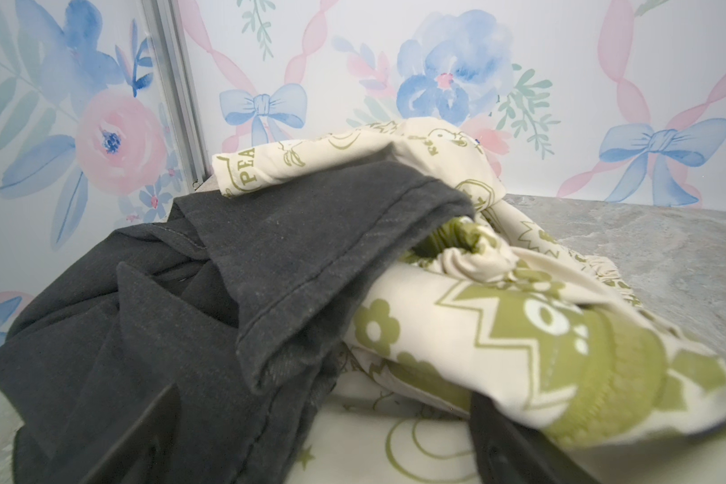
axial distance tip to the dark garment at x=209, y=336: 1.7in
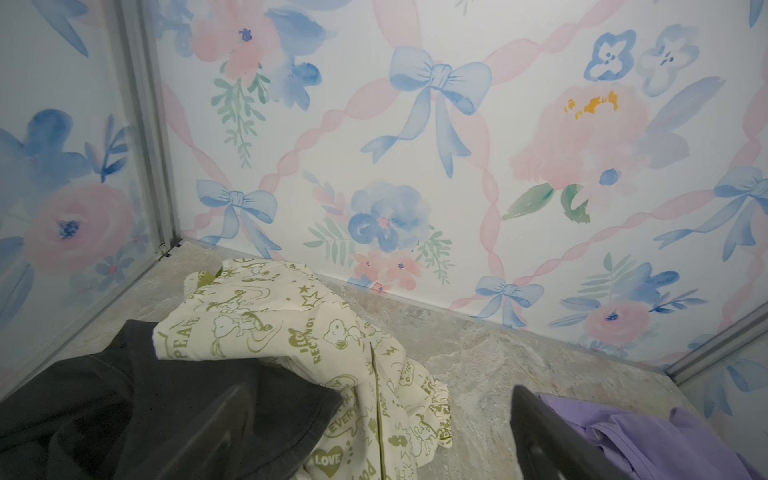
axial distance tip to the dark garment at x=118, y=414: 3.9in
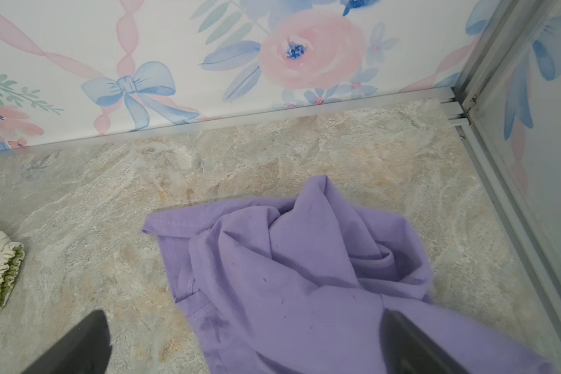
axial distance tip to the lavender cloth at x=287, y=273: 4.9in
